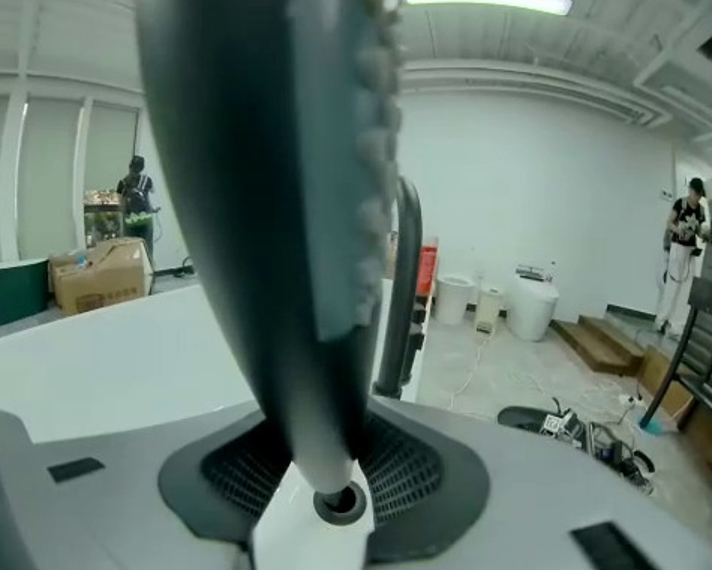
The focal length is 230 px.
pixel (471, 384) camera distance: 1.4 meters
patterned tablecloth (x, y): No patterned tablecloth visible
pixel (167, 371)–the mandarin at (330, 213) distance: No mandarin in view
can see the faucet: Yes
